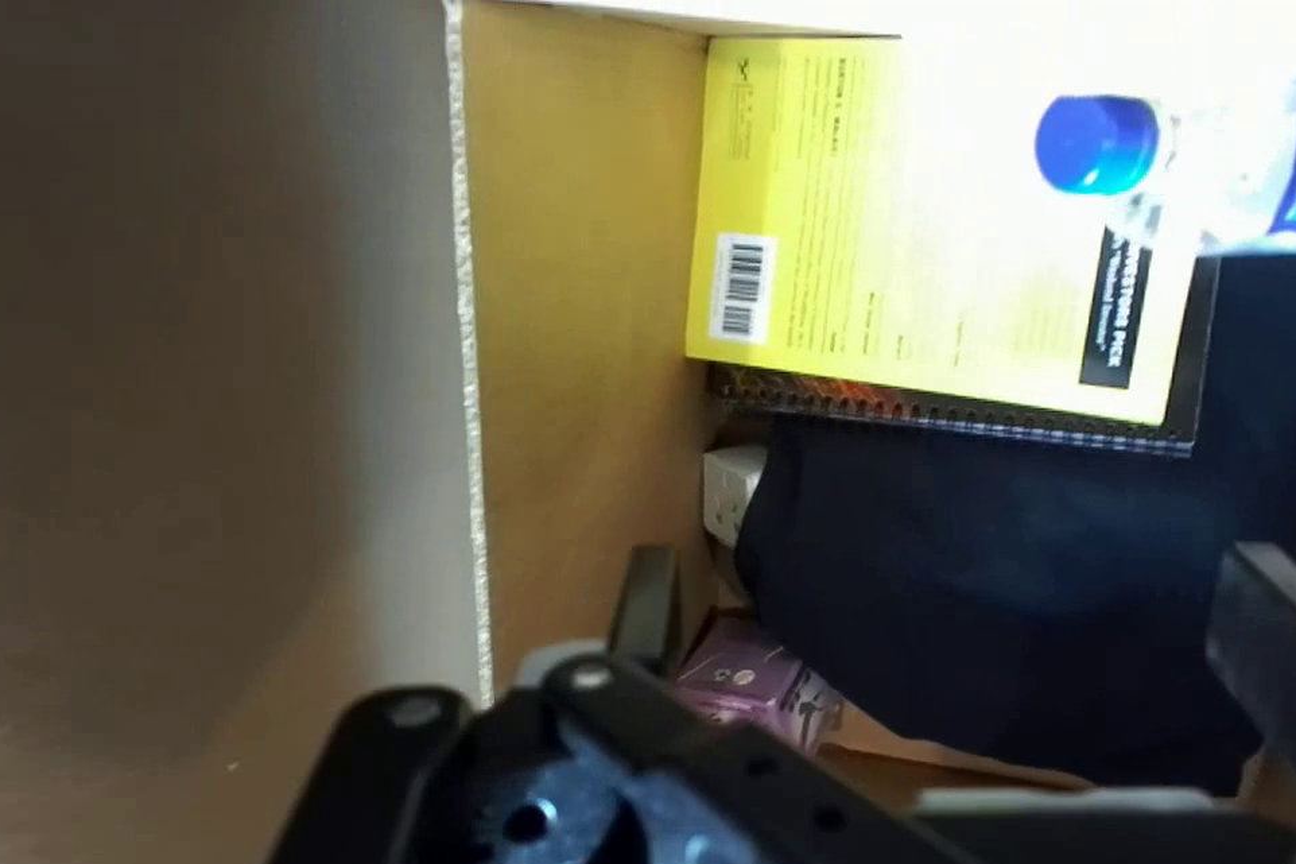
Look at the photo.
### If the round blue cap at x=1099, y=132 were moved to exactly where the spiral notebook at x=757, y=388 is, would it look smaller in the photo?
Yes.

### Comparing the yellow book with the round blue cap at x=1099, y=132, is it an error to call the yellow book the smaller one?
Yes.

### Which would take more copies to span the length of a table: the round blue cap at x=1099, y=132 or the yellow book?
The round blue cap.

### When painting this scene from back to front, would the round blue cap at x=1099, y=132 be painted before the spiral notebook?
No.

### In standard image coordinates, is the x value of the round blue cap at x=1099, y=132 less than half the image width?
No.

### Seen from the camera, in which direction would pushing the spiral notebook sideways never bring it nearer to the round blue cap at x=1099, y=132: left or right?
Left.

